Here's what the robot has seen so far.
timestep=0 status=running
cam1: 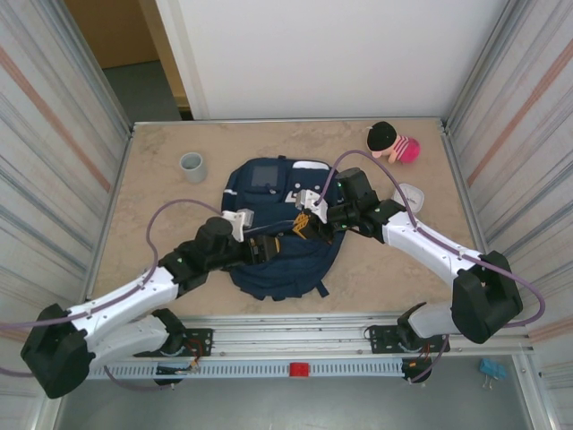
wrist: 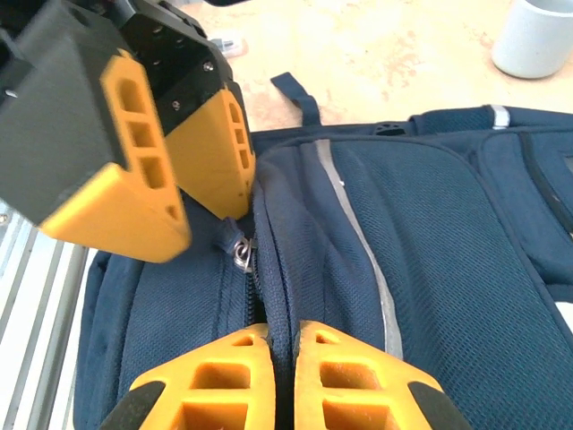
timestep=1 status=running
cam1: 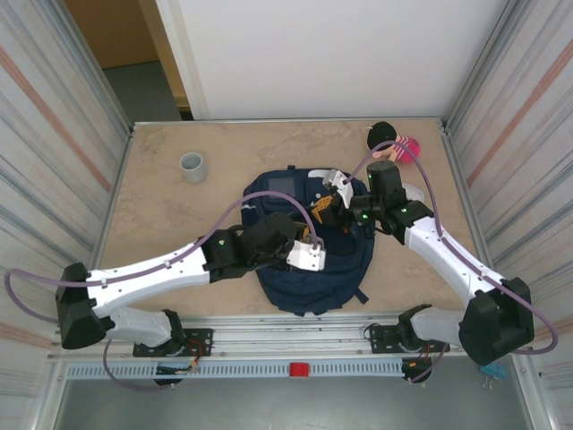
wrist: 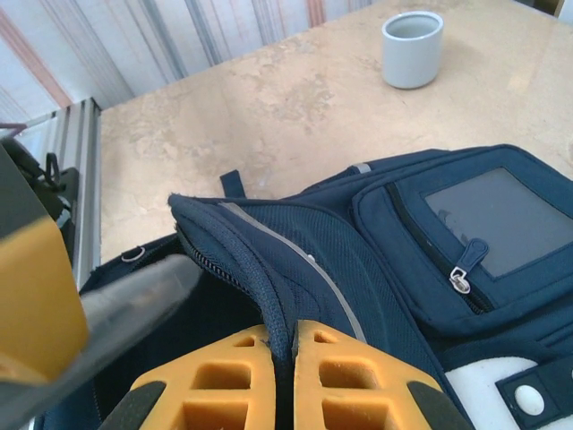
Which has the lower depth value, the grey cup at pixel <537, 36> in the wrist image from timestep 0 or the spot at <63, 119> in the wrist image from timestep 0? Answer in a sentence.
Of the grey cup at pixel <537, 36> in the wrist image from timestep 0 and the spot at <63, 119> in the wrist image from timestep 0, nearest the camera position is the spot at <63, 119> in the wrist image from timestep 0.
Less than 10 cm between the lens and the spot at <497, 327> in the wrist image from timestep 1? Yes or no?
No.
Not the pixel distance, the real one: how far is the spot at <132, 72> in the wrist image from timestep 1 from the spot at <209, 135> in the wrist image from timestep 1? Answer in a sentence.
Measured point to point, the spot at <132, 72> in the wrist image from timestep 1 and the spot at <209, 135> in the wrist image from timestep 1 are 26.5 cm apart.
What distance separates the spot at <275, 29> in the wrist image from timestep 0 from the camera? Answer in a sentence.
From the lens, the spot at <275, 29> in the wrist image from timestep 0 is about 48.3 cm away.
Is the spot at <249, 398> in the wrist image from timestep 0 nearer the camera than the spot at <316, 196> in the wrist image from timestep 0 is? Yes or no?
Yes.
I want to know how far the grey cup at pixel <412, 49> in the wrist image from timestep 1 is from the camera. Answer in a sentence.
Looking through the camera, the grey cup at pixel <412, 49> in the wrist image from timestep 1 is about 42.6 cm away.
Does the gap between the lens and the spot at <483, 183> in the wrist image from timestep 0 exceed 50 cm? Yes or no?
No.
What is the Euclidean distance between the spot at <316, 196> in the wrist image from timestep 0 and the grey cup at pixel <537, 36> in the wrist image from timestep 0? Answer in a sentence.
Going straight from the spot at <316, 196> in the wrist image from timestep 0 to the grey cup at pixel <537, 36> in the wrist image from timestep 0 covers 31.1 cm.
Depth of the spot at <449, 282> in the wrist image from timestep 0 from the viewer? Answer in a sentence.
Along the camera's viewing axis, the spot at <449, 282> in the wrist image from timestep 0 is 18.5 cm out.
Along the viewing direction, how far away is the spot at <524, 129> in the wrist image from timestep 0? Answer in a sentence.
Seen from the camera, the spot at <524, 129> in the wrist image from timestep 0 lies at a depth of 26.9 cm.
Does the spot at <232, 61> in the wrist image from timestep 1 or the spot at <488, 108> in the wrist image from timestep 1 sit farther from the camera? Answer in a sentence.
Comparing the spot at <488, 108> in the wrist image from timestep 1 and the spot at <232, 61> in the wrist image from timestep 1, the more distant object is the spot at <232, 61> in the wrist image from timestep 1.
